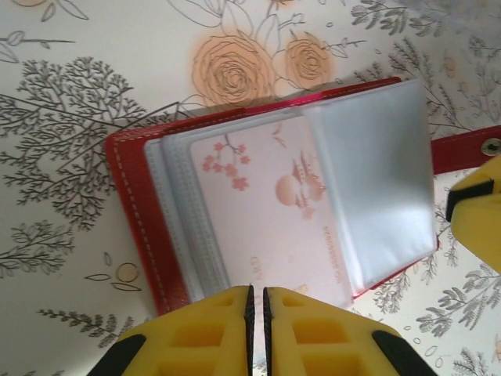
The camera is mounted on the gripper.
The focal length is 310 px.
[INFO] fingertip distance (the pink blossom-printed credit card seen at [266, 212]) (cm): 3.8
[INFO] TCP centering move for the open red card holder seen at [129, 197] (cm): left 4.5, up 2.3
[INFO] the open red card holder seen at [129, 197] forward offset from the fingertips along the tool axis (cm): 2.5
